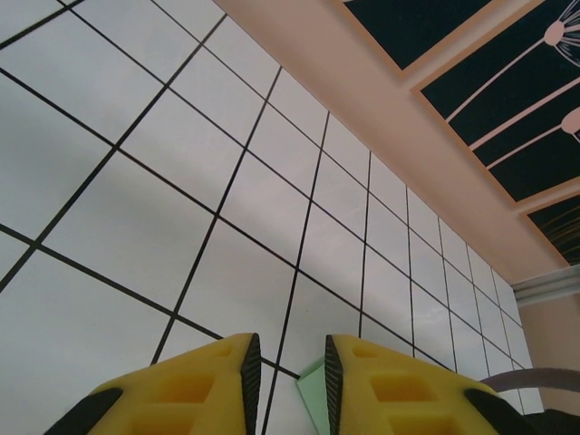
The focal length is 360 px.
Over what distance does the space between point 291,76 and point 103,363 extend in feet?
1.455

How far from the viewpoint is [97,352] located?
218 mm

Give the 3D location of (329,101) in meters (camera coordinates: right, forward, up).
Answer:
(0.064, 0.562, 0.185)

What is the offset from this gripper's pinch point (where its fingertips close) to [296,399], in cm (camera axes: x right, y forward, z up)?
(0.6, 20.6, -11.7)

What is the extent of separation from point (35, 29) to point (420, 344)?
516 mm

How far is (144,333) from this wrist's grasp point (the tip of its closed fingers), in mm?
182

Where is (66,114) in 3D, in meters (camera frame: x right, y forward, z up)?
(-0.168, 0.270, 0.080)

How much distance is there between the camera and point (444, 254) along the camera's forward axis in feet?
2.058

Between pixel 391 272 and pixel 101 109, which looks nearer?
pixel 101 109

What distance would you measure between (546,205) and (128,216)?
71.9 cm

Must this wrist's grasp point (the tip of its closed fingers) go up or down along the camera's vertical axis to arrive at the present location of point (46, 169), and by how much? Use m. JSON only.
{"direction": "up", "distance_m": 0.068}

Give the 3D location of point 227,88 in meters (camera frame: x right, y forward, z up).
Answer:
(-0.070, 0.415, 0.152)

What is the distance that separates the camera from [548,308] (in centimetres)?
79.5

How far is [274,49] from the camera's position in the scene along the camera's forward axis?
516mm

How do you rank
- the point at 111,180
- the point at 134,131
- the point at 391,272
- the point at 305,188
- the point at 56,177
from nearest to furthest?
the point at 56,177
the point at 111,180
the point at 134,131
the point at 305,188
the point at 391,272

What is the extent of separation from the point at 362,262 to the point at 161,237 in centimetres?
25.9

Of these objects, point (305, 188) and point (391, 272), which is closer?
point (305, 188)

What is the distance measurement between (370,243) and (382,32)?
0.291 meters

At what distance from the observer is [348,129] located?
581 millimetres

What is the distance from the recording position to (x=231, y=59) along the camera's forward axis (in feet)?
1.456

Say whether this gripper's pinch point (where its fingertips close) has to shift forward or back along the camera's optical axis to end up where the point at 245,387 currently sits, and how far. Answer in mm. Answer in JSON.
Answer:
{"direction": "back", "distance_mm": 17}

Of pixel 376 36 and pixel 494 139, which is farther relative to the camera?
pixel 494 139

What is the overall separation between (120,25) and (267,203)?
224 millimetres

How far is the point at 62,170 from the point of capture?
0.818 ft

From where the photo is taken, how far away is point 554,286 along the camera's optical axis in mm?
793

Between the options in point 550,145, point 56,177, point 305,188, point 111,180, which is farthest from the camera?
point 550,145

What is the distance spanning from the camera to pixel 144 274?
258mm
